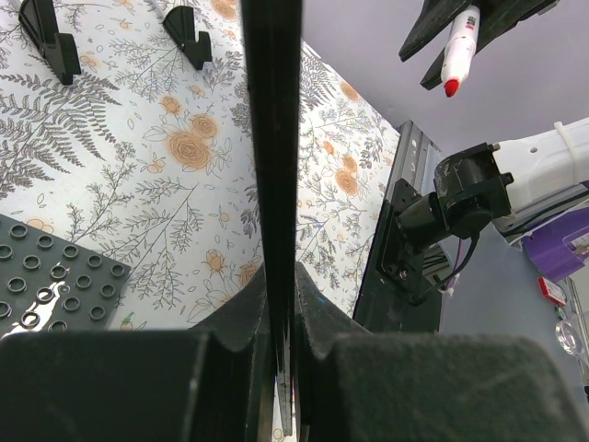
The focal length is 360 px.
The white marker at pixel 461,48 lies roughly 0.101 m from the fingertips.
